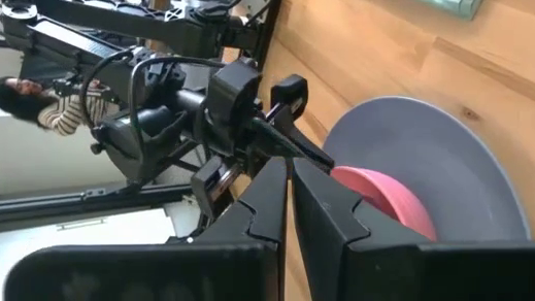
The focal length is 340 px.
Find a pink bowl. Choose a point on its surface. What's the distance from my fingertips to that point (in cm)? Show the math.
Where the fingertips would meet: pixel (296, 171), depth ≈ 10.9 cm
Pink bowl: pixel (383, 192), depth ≈ 28.9 cm
Forward = object depth - fingertip depth = 28.9 - 10.9 = 18.0 cm
Right of the fingertips ≈ 9.3 cm
Down from the fingertips ≈ 4.9 cm
Total distance = √(forward² + right² + down²) = √(18.0² + 9.3² + 4.9²) = 20.8 cm
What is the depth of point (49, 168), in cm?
427.4
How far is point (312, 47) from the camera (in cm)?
49.6
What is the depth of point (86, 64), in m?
0.393
